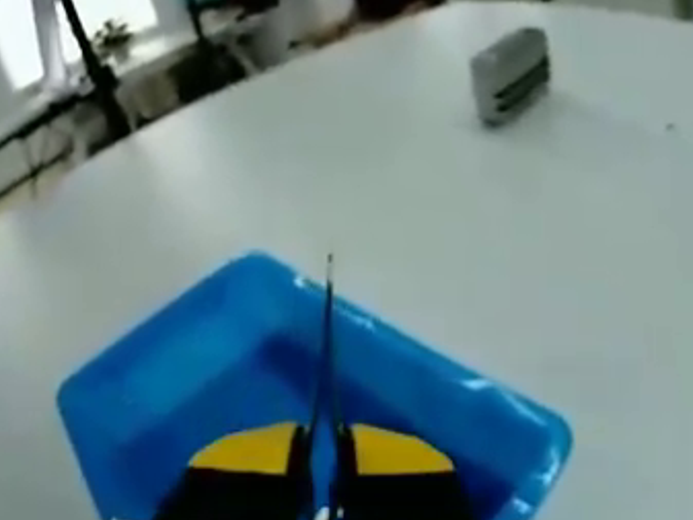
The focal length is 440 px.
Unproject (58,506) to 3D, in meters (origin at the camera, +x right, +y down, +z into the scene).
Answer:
(-0.144, 0.135, 0.164)

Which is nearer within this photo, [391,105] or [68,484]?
[68,484]

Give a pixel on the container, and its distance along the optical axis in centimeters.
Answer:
[171, 397], 19.9 centimeters

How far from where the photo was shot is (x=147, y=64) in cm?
164.0

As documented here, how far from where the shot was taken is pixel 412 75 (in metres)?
0.539

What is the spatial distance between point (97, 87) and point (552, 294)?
879 millimetres

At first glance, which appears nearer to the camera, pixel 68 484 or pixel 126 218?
pixel 68 484

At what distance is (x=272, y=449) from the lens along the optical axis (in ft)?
0.301

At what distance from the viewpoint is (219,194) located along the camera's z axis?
1.290ft

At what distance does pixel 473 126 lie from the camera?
1.259 ft

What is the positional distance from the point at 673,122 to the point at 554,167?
15.8cm

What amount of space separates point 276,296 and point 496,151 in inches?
9.10

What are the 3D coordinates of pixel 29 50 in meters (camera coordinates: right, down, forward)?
(-2.775, -1.769, 2.746)

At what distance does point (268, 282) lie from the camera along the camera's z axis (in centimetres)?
20.9

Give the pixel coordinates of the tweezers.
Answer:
(327,336)

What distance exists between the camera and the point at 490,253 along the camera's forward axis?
251mm

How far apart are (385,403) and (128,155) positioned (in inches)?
22.07

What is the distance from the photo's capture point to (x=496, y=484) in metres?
0.142

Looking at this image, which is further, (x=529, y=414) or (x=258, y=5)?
(x=258, y=5)
